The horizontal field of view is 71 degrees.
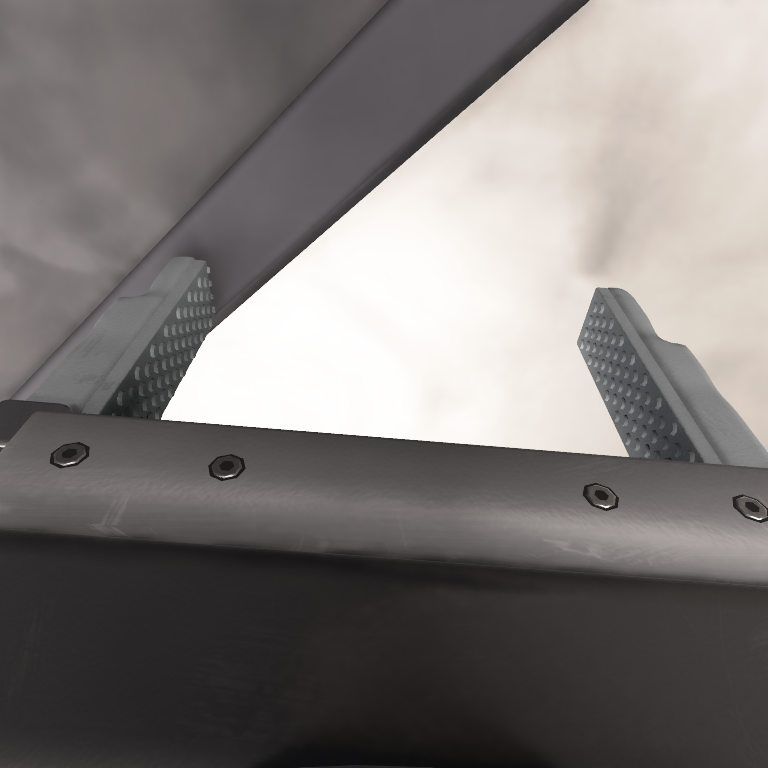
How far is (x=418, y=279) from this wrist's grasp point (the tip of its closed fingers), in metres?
0.018

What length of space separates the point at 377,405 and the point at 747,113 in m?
0.144

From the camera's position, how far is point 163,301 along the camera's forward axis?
5.14 inches

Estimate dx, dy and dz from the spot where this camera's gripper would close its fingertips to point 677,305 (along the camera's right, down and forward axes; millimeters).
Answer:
(92, -1, 17)

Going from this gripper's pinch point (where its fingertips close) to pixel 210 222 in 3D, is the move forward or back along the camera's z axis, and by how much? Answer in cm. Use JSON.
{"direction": "back", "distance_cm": 1.8}

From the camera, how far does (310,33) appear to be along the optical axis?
0.401ft

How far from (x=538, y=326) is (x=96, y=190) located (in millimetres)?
140

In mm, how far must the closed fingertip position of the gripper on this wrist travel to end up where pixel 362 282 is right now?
22

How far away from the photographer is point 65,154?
0.461 ft

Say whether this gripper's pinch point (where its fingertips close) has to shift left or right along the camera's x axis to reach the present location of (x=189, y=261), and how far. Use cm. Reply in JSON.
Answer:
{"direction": "left", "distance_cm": 5.9}

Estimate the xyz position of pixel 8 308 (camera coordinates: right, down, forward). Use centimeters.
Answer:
(-11.8, -2.4, 16.9)

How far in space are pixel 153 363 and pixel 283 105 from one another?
0.070 meters

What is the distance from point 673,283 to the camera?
0.174m

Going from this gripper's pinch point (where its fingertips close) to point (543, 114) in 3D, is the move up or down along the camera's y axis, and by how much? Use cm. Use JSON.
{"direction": "up", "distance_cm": 4.8}

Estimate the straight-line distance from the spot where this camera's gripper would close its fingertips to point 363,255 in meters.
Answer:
0.023

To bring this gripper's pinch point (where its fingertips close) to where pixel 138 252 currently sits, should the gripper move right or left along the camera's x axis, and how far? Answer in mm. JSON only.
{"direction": "left", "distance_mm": 76}

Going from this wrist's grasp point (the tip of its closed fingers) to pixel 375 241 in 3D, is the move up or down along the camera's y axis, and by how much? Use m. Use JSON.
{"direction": "up", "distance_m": 0.020}

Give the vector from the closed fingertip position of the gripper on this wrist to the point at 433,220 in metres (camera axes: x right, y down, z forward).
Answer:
(0.010, -0.025, 0.003)

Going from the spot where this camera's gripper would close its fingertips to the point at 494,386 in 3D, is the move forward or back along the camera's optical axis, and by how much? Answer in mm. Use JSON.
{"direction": "forward", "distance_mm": 39}

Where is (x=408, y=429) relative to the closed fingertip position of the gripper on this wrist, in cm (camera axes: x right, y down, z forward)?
(0.4, 4.3, 5.4)
